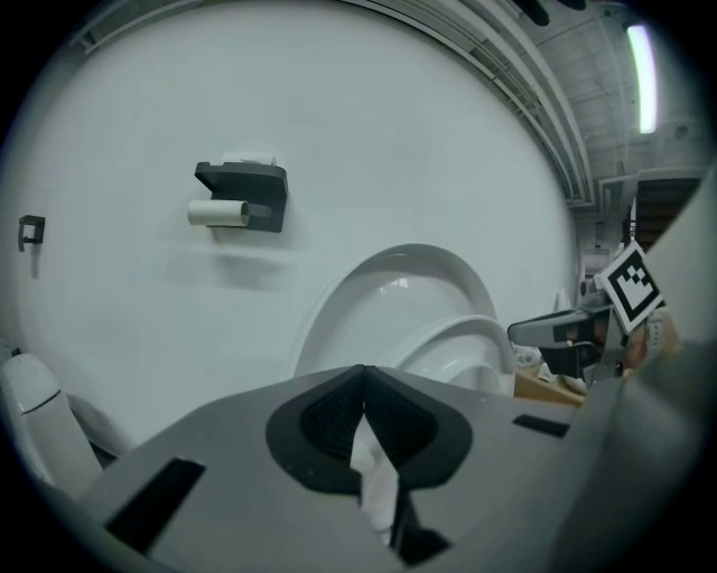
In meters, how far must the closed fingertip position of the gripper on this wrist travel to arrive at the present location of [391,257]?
0.122

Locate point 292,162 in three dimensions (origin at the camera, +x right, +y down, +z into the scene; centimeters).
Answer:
(-15.2, -27.4, 31.2)

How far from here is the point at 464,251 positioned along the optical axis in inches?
19.71

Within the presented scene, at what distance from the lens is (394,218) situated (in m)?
0.406

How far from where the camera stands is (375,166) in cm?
37.6

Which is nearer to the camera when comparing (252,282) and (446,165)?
(252,282)

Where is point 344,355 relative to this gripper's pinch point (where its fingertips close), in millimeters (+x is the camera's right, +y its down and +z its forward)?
(-26, 22, 66)

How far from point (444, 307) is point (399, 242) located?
0.751ft

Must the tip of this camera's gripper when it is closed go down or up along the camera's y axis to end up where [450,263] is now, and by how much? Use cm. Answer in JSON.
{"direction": "up", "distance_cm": 8.6}

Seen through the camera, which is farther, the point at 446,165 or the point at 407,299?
the point at 446,165

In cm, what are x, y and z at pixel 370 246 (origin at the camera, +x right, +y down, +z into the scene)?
(2.1, -9.2, 38.9)

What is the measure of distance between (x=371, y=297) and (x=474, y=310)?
0.656ft

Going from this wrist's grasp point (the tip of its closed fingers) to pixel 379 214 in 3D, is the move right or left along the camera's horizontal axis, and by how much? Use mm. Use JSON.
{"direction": "right", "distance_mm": 35}

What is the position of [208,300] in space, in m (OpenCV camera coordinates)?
(-0.316, 0.030, 0.281)

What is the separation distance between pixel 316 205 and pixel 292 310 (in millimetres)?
233

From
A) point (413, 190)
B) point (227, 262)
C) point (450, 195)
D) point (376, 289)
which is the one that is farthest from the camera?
point (450, 195)

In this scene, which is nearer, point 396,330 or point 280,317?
point 396,330

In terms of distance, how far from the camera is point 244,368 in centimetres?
31.2

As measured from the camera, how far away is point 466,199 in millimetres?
493

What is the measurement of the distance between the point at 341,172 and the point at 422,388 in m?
0.426

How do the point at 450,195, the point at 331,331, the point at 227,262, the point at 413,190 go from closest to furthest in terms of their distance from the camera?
the point at 331,331, the point at 227,262, the point at 413,190, the point at 450,195

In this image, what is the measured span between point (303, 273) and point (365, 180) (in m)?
0.267

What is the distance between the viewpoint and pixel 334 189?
35.0 centimetres

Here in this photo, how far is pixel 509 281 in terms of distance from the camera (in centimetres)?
63.0

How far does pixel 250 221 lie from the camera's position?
258 millimetres

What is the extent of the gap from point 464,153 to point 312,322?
0.765 metres

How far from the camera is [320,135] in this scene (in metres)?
0.323
